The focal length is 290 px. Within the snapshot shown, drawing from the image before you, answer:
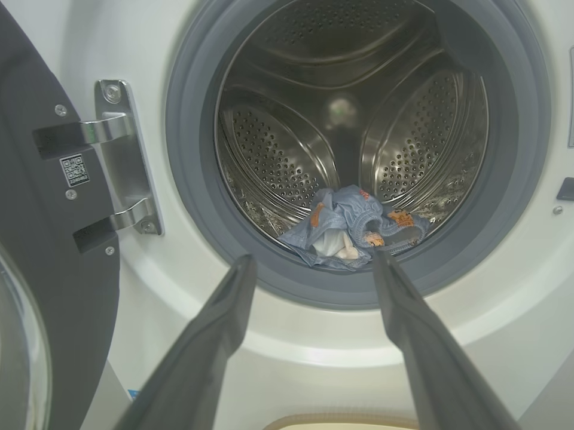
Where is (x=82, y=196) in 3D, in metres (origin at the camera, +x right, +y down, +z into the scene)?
(-0.149, -0.013, 0.230)

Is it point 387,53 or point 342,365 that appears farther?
point 387,53

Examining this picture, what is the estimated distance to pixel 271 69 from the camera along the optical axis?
0.552 meters

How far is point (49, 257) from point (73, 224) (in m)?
0.027

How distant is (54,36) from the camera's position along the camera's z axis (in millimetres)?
221

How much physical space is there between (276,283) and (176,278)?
11.1 cm

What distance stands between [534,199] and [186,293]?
0.373 metres

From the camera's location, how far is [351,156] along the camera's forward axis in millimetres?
597

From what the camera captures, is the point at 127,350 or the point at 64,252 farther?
the point at 127,350

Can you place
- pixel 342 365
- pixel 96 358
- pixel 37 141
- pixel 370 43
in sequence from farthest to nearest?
pixel 370 43, pixel 342 365, pixel 96 358, pixel 37 141

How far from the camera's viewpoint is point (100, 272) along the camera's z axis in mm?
250

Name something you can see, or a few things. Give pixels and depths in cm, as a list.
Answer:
- grey rubber gasket [513,209]: 24.7 cm

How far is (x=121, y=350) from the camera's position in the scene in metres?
0.378

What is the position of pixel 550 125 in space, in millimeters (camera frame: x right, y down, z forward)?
(222, -77, 217)

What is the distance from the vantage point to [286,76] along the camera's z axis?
55.3 centimetres

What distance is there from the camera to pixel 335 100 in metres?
0.559

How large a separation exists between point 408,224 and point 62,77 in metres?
0.362

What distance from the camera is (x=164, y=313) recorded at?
33.7 cm
